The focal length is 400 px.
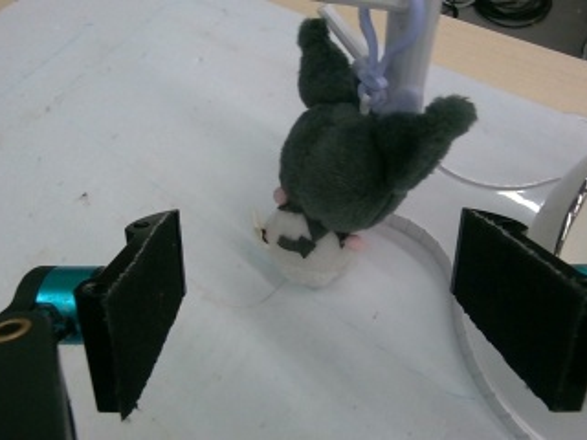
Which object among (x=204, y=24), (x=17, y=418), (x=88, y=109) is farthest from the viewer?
(x=204, y=24)

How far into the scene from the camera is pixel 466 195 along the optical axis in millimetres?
246

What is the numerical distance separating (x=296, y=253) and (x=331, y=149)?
0.198ft

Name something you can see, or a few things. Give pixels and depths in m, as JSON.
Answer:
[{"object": "toy", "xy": [347, 173], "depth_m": 0.168}]

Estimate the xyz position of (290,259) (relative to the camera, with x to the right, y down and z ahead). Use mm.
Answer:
(-2, 20, 207)

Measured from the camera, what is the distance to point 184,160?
293mm

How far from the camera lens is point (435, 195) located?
24.7 cm

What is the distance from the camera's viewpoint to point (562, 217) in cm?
16.0

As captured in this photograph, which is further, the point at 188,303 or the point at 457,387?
the point at 188,303

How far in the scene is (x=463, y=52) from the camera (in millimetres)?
337

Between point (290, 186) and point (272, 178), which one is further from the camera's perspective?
point (272, 178)

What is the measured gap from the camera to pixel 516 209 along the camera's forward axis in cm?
23.7

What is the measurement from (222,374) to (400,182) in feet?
0.467

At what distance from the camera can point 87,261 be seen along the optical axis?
10.34 inches

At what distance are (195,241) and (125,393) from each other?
193 mm

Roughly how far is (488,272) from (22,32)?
1.660 feet

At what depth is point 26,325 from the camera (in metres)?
0.062

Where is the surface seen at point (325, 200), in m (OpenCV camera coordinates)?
(0.014, -0.008, 0.176)
